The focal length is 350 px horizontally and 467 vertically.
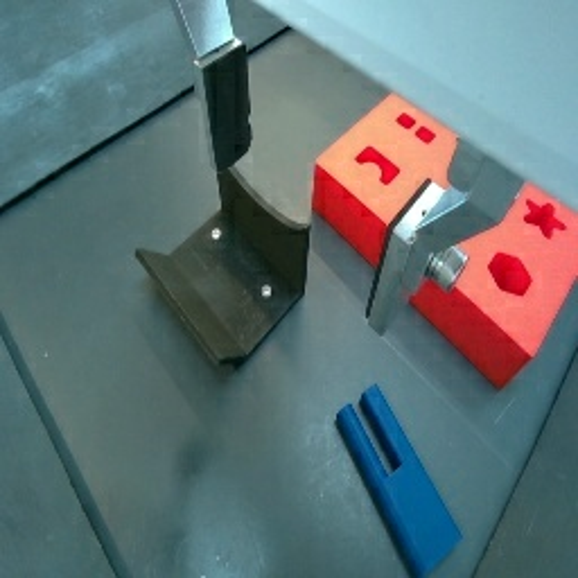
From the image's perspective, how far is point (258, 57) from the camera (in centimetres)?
53.1

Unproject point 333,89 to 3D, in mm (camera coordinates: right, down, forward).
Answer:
(72, -212, 497)

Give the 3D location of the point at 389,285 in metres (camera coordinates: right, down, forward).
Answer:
(0.033, -0.001, 0.107)

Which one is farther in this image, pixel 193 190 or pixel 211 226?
pixel 193 190

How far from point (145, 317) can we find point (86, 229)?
117 mm

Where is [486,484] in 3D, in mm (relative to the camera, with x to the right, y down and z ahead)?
(159, 114, 272)

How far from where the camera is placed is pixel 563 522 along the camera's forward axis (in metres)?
0.23

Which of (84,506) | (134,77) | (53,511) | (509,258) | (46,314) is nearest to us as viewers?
(53,511)

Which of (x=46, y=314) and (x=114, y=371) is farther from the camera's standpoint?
(x=46, y=314)

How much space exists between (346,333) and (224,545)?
0.546ft

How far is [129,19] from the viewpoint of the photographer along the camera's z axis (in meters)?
0.45

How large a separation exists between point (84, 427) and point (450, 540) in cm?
28.6

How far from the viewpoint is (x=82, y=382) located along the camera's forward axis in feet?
1.00

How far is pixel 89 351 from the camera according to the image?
0.32 metres

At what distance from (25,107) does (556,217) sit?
0.56 meters

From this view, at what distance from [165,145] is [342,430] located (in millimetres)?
332

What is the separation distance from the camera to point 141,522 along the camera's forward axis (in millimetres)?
258

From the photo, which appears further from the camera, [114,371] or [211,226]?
[211,226]

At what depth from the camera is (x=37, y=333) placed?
324mm

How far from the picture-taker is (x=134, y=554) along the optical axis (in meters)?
0.25

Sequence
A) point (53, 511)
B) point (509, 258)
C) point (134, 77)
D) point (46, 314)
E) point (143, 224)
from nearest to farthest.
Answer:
point (53, 511) → point (509, 258) → point (46, 314) → point (143, 224) → point (134, 77)

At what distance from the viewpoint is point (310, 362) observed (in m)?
0.32

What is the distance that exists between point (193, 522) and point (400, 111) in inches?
14.53
